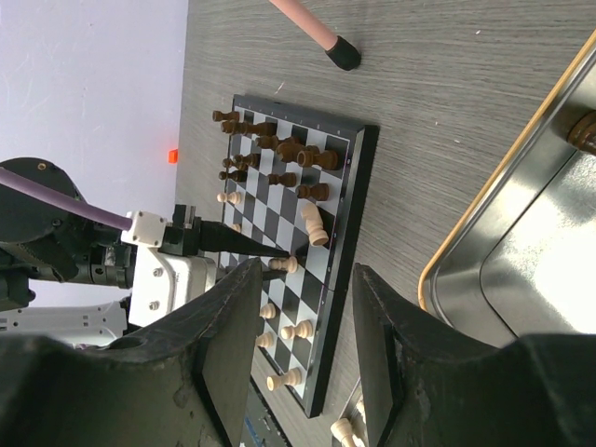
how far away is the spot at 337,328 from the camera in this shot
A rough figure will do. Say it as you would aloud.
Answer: Thirty-seven centimetres.
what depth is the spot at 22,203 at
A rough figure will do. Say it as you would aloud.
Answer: Twenty-four centimetres.
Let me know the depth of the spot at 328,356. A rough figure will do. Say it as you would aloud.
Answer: Thirty-eight centimetres.
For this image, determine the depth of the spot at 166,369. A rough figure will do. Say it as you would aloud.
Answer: Five centimetres.
